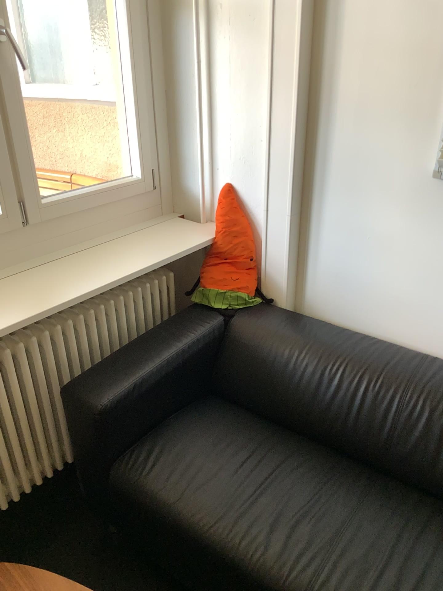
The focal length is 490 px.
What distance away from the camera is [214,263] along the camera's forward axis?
197 centimetres

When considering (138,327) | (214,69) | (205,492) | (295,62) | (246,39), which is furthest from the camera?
(138,327)

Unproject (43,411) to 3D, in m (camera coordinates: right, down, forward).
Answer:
(-0.63, 0.44, 1.75)

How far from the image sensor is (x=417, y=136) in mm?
1484

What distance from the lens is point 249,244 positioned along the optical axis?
2008mm

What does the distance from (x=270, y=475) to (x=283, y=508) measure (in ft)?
0.46

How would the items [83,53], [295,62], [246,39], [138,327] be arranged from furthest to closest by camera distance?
[83,53]
[138,327]
[246,39]
[295,62]

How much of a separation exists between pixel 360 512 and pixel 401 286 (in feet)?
2.47

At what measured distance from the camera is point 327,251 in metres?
1.85

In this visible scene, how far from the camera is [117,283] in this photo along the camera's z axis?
67.0 inches

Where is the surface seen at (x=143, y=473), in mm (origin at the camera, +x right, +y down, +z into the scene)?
(-244, 579, 1537)

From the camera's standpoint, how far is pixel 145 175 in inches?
85.0

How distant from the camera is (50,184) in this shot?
9.33 feet

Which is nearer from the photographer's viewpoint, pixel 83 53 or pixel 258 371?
pixel 258 371

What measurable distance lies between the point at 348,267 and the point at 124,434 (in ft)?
3.25

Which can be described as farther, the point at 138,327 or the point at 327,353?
the point at 138,327

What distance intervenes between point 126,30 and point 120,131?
1.40ft

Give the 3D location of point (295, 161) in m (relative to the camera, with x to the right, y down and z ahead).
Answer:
(0.27, -0.46, 1.77)

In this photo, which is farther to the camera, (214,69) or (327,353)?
(214,69)

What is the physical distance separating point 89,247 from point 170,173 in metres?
0.52

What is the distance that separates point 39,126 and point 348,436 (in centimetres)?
208

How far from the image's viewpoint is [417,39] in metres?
1.39

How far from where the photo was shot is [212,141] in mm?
1994
